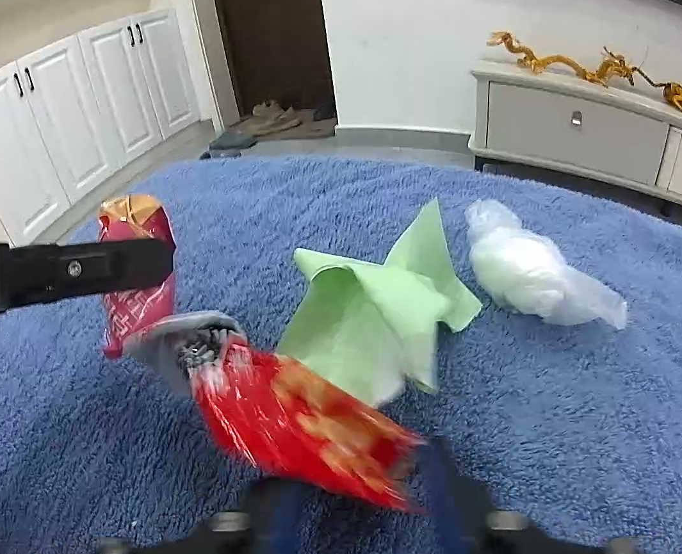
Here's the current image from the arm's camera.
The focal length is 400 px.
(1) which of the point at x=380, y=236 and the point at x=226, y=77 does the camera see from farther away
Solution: Between the point at x=380, y=236 and the point at x=226, y=77, the greater distance from the camera belongs to the point at x=226, y=77.
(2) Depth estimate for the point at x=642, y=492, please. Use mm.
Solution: The depth at the point at x=642, y=492 is 87 millimetres.
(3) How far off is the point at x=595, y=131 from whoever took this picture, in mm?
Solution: Along the camera's viewing axis, the point at x=595, y=131 is 964 millimetres out.
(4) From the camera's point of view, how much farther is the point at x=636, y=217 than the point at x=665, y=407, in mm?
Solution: The extra depth of the point at x=636, y=217 over the point at x=665, y=407 is 93 millimetres.
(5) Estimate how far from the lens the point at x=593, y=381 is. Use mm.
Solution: The point at x=593, y=381 lies at roughly 124 millimetres from the camera.
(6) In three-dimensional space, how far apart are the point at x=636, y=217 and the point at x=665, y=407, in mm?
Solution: The point at x=636, y=217 and the point at x=665, y=407 sit about 145 millimetres from each other.
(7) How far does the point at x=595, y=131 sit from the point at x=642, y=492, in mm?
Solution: Measured point to point, the point at x=642, y=492 and the point at x=595, y=131 are 1223 millimetres apart.
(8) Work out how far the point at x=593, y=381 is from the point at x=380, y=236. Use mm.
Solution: The 3D distance between the point at x=593, y=381 and the point at x=380, y=236 comes to 132 millimetres.
